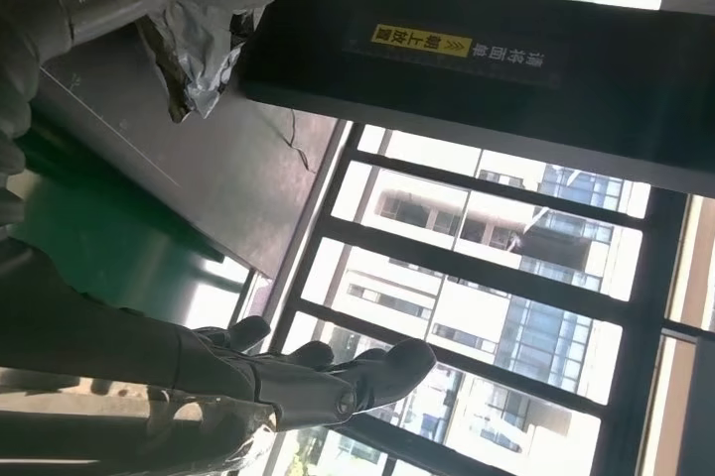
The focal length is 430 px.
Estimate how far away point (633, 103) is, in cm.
30.2
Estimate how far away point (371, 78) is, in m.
0.35
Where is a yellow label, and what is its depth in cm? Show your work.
Position in the image: (400, 37)
Edge pixels: (374, 32), (470, 48)
Span in pixels = sqrt((470 - 374)**2 + (48 - 32)**2) = 97 px
Physical span ~ 7.7 cm
Depth = focal length * physical span / span in pixels = 430 * 7.7 / 97 = 34.1 cm
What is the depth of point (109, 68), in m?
0.24
